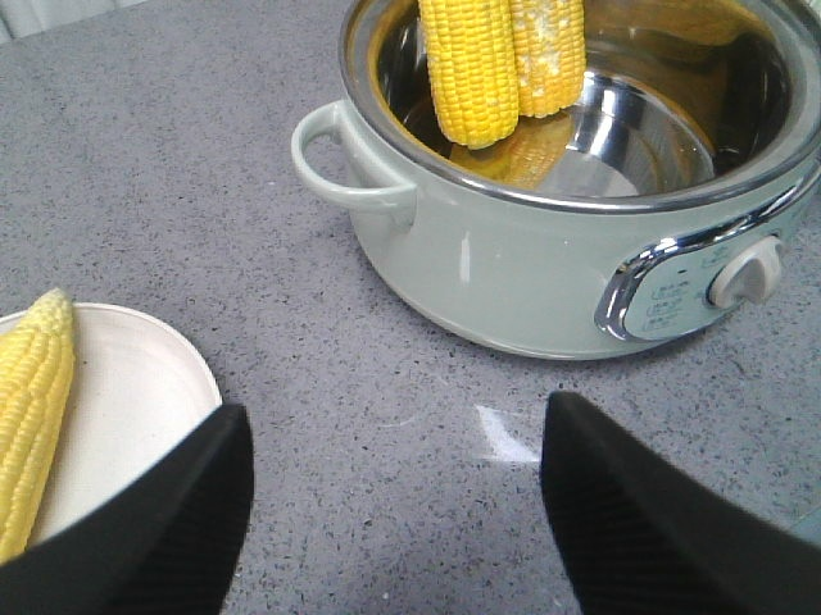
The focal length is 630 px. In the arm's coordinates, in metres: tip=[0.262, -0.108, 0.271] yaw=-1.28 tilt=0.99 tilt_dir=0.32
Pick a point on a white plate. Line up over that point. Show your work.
White plate: pixel (144, 387)
Going straight down, the gripper lands at: (405, 611)
Error right in the image ~ -0.140 m
Error up in the image ~ 0.110 m
Image right, in the arm's axes = (cos(yaw), sin(yaw)) = (cos(-1.28), sin(-1.28)) = (0.287, -0.958)
Image up, in the arm's axes = (-sin(yaw), cos(yaw)) = (0.958, 0.287)
Move = error right * image right + error up * image up = -0.140 * (0.287, -0.958) + 0.110 * (0.958, 0.287) = (0.065, 0.166) m
Target = tip + move = (0.262, -0.108) + (0.065, 0.166) = (0.327, 0.058) m
Distance to move = sqrt(0.065**2 + 0.166**2) = 0.178 m
Lined up before the move (within 0.02 m)? 0.178 >= 0.02, so no
